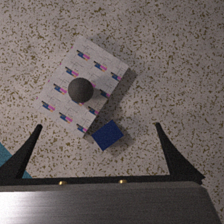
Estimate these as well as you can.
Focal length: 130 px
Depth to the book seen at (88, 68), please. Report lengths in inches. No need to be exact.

Roughly 13 inches.

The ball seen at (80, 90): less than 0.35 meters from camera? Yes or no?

yes

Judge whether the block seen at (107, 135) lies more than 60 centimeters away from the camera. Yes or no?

no

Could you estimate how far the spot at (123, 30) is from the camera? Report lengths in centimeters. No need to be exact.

36 centimeters.

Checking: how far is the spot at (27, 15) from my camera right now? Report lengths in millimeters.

It's roughly 356 millimeters from the lens.

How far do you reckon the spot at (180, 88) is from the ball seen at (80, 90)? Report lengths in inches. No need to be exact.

Around 10 inches.

